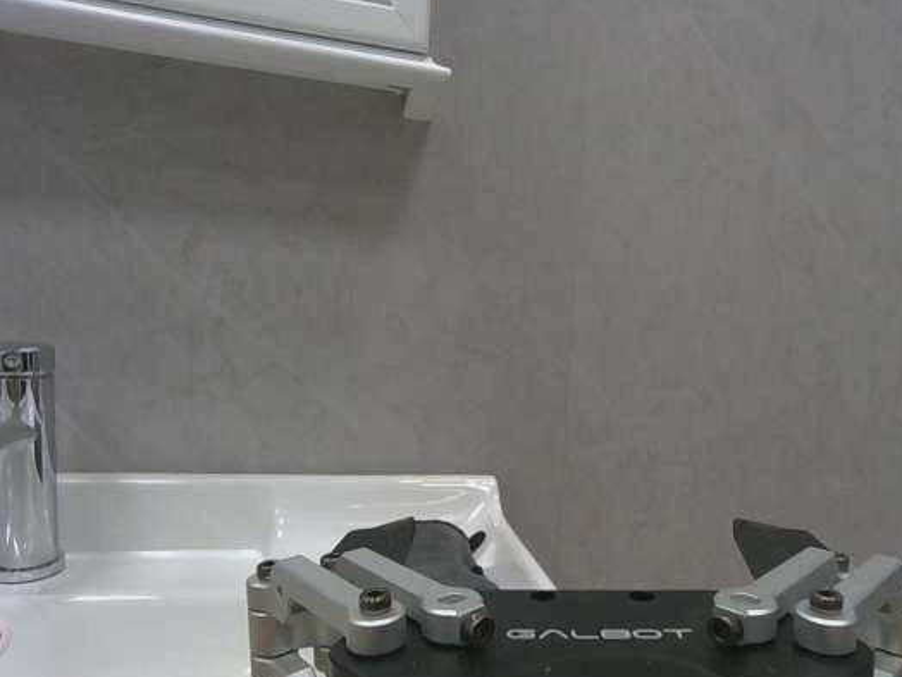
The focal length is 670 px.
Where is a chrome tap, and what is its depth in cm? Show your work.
Position in the image: (31, 557)
Edge pixels: (31, 345), (31, 579)
Size in pixels = 579 − 345 = 234 px
True size ≈ 18.9 cm
Distance from the camera = focal length × true size ÷ size in pixels = 670 × 18.9 ÷ 234 = 54.1 cm
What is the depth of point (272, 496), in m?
0.629
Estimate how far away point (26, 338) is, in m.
0.590
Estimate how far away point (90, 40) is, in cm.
51.5
